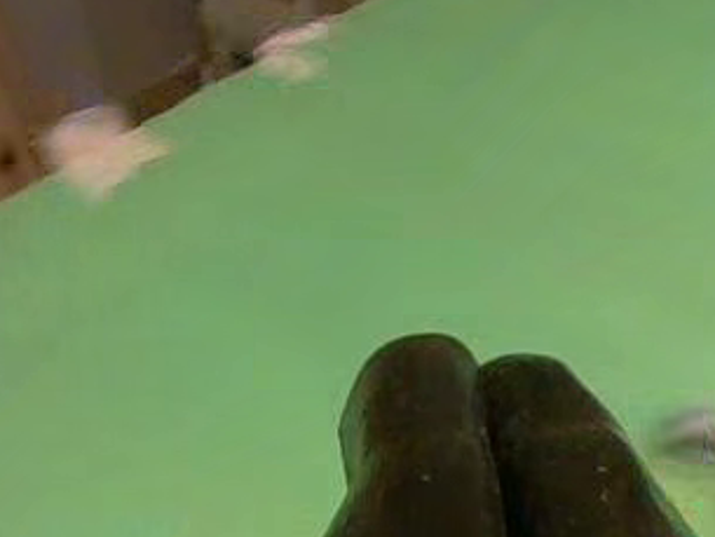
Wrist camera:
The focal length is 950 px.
Query: For this image, determine the depth of the point at (205, 444). (Unit: metres)
Result: roughly 0.282 meters
Query: what's the real distance the point at (153, 242) to the point at (383, 371)
(Unit: metres)
Result: roughly 0.286 meters
Query: How far into the scene is the point at (308, 273), counting from the camera (metres)?
Result: roughly 0.344 meters
Query: Estimate the true distance between the point at (256, 148) and the point at (538, 423). (Unit: metres)
Result: roughly 0.345 meters
Query: Need to know the nearer one: the point at (137, 310) or the point at (383, 371).
Result: the point at (383, 371)
Query: Which is the more faraway one, the point at (538, 423) or the point at (256, 148)?
Result: the point at (256, 148)
